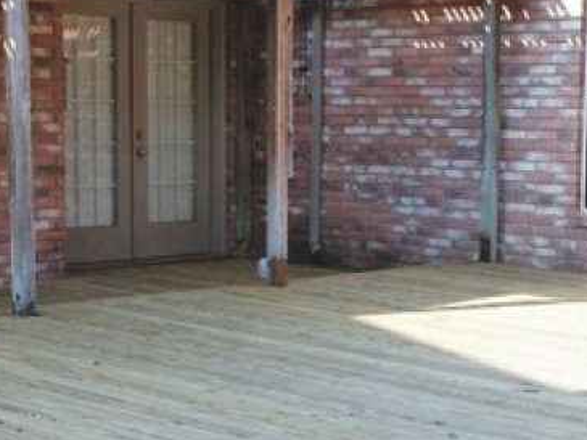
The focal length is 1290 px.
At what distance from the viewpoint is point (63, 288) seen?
846 centimetres

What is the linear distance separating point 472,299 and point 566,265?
1607 millimetres

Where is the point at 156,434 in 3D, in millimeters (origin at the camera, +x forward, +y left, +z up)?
(4508, 476, -749)

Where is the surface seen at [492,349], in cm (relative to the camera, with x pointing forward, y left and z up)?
(625, -97, -63)

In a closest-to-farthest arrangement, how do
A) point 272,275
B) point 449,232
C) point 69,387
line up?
point 69,387, point 272,275, point 449,232

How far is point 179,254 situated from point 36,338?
4.17m

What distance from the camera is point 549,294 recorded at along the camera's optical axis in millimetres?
8095

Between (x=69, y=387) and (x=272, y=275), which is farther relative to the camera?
(x=272, y=275)

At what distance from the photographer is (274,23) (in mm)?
8189

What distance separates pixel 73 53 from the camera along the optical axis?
31.8 feet

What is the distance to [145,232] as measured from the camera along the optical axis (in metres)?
10.3

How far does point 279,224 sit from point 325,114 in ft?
8.28

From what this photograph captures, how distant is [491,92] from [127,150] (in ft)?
9.35

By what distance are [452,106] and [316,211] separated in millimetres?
1564

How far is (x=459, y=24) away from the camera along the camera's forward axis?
383 inches

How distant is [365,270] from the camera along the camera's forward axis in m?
10.3

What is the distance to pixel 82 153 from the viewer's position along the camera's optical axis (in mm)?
9801

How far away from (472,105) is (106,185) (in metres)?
2.87

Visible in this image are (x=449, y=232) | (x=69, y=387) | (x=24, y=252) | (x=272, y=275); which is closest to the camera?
(x=69, y=387)

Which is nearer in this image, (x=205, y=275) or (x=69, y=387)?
(x=69, y=387)

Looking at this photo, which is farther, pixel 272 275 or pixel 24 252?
pixel 272 275

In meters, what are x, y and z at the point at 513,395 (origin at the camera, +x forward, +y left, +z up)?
(5.21, -0.90, -0.72)

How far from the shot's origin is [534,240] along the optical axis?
9.39 m
